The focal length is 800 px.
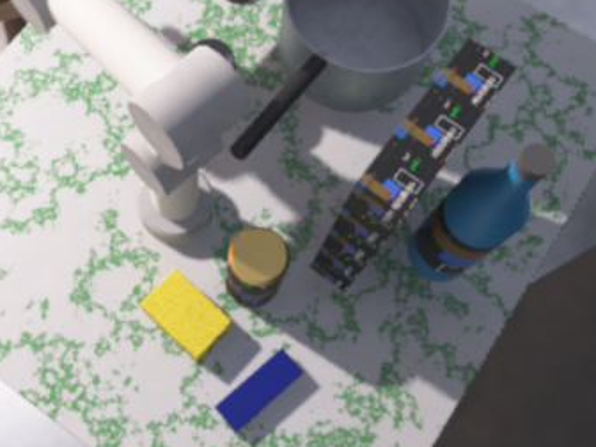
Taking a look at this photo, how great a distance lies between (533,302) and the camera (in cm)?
175.3

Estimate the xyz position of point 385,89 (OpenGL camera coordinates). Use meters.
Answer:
(0.106, 0.165, -1.003)

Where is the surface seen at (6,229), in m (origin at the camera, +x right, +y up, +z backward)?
(-0.360, -0.008, -0.952)

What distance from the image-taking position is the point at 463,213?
821 mm

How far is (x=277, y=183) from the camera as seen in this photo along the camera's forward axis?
101.3 cm

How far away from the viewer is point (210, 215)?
37.66 inches

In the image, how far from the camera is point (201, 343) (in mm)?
906

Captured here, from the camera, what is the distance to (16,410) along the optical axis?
1.714 meters

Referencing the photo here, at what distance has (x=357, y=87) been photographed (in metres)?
0.986

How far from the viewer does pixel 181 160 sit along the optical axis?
2.119 ft

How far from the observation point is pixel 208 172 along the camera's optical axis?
100.6 centimetres
